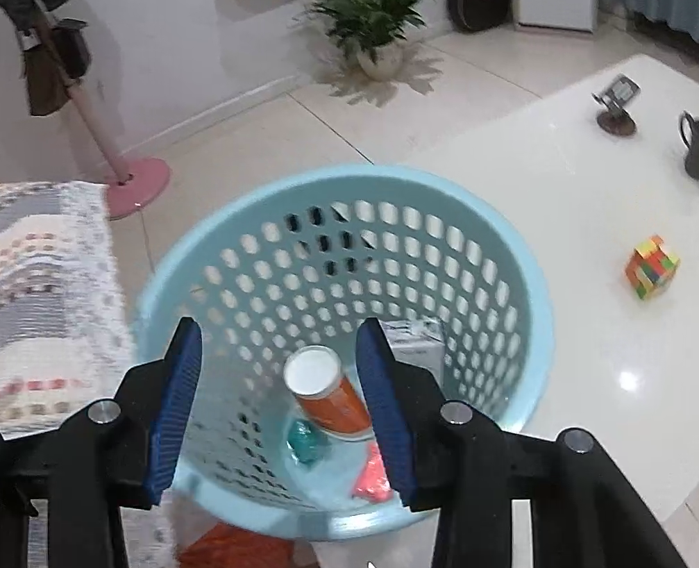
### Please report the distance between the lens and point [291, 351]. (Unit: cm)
About 44 cm.

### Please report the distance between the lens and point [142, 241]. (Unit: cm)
About 135 cm.

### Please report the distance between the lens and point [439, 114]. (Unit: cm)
About 152 cm.

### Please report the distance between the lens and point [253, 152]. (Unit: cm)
About 156 cm.

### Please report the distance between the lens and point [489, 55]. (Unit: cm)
About 177 cm.

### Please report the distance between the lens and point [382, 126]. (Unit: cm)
About 153 cm.

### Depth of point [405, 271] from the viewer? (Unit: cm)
About 39 cm.

